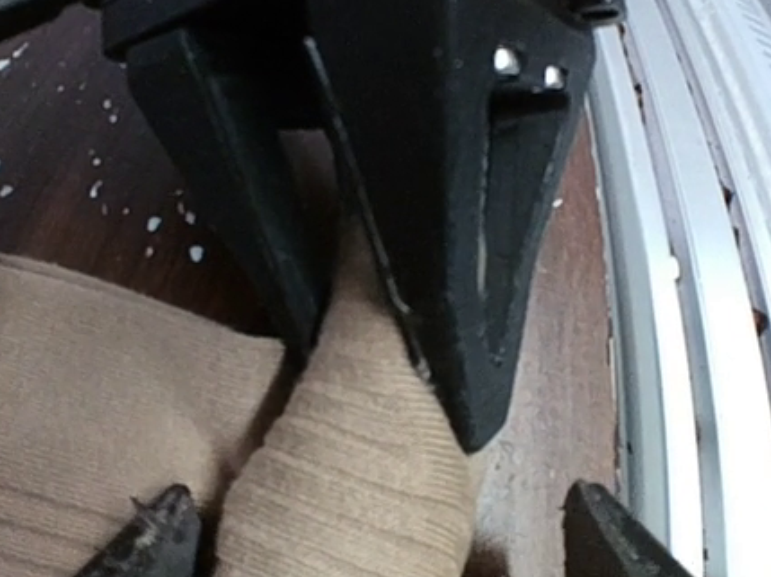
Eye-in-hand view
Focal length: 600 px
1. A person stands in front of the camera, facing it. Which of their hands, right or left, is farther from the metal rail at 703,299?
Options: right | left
right
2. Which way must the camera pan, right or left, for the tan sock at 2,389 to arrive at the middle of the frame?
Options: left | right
left
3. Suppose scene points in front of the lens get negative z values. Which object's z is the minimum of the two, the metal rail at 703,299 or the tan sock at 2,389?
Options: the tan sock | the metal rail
the metal rail
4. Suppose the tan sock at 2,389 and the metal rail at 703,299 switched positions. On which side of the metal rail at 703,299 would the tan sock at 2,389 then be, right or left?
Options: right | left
right
